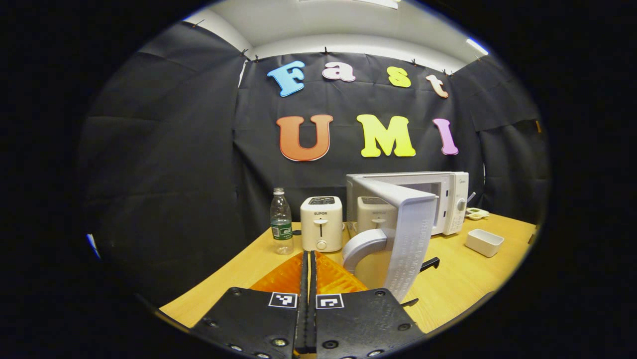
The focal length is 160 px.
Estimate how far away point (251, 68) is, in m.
0.782
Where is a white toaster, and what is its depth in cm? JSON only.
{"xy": [321, 208], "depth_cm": 42.2}
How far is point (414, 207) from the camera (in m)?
0.110
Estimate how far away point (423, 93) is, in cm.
75.8
